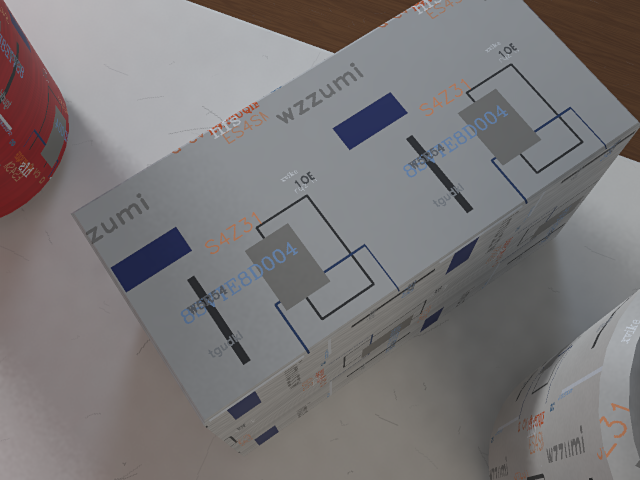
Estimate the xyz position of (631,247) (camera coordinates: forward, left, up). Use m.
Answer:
(0.255, -0.102, -0.002)

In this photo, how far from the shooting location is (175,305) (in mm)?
170

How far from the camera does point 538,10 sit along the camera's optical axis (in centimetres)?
116.4

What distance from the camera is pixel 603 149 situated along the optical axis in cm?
18.2

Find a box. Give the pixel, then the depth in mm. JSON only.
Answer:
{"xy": [354, 207], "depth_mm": 178}

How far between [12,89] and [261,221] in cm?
9.6

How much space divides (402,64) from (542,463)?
9.8cm

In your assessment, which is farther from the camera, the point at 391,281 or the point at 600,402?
the point at 391,281

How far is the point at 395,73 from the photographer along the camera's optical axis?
0.19m

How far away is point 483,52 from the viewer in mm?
191

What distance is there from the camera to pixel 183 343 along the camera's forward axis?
16.7cm

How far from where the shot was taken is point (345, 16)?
1167mm

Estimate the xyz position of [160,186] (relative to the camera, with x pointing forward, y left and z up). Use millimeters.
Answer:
(180, 37, 12)

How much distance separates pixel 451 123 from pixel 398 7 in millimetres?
1041

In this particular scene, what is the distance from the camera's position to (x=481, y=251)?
0.19m

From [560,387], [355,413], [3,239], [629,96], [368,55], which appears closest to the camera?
[560,387]

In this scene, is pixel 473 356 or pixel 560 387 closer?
pixel 560 387
